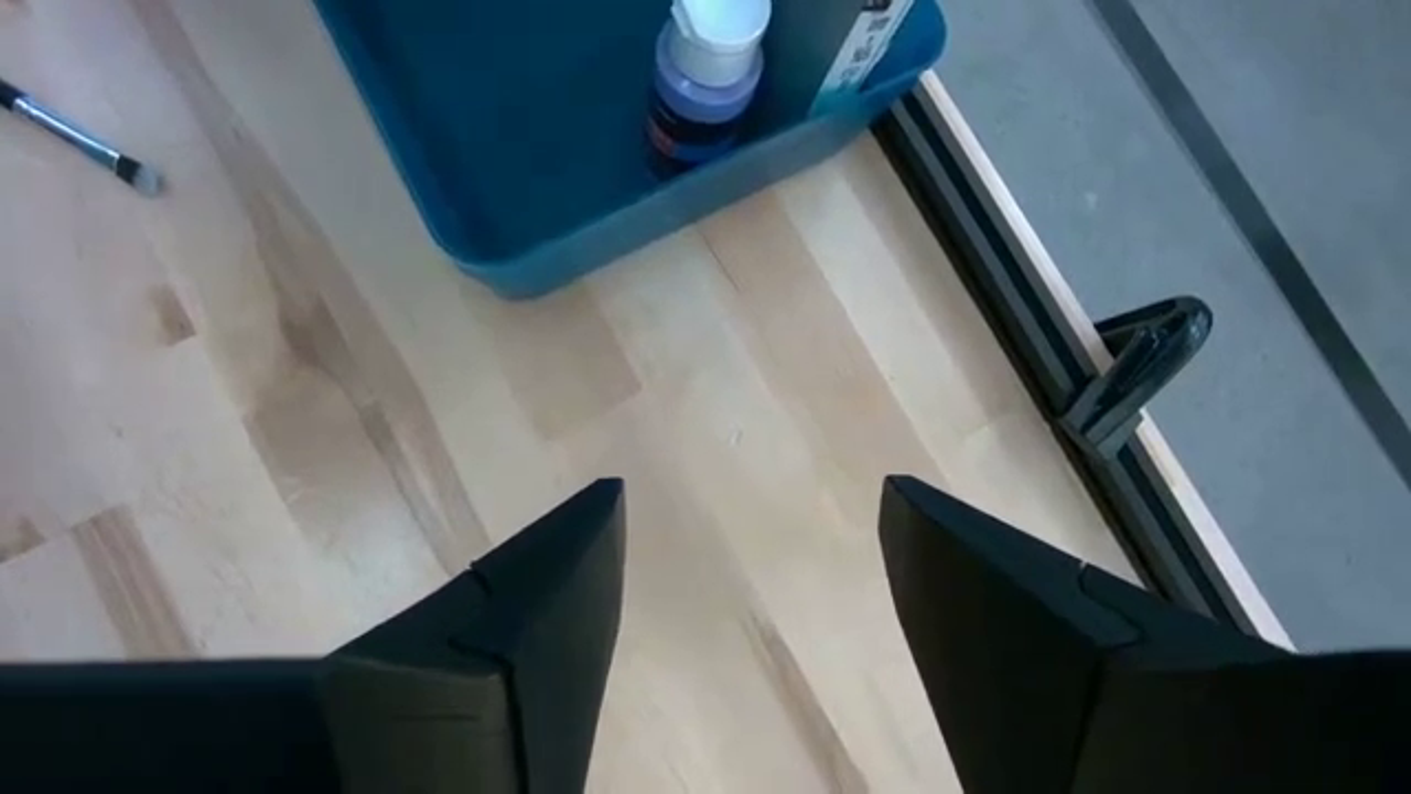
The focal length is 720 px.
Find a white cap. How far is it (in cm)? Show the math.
Position in the image: (717, 34)
Edge pixels: (669, 44), (759, 44)
Span in the image = 759 - 669 = 90 px
Physical span ~ 2.6 cm
Depth = focal length * physical span / span in the image = 720 * 2.6 / 90 = 20.8 cm
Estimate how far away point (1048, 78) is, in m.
1.317
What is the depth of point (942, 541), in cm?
8.4
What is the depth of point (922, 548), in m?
0.090
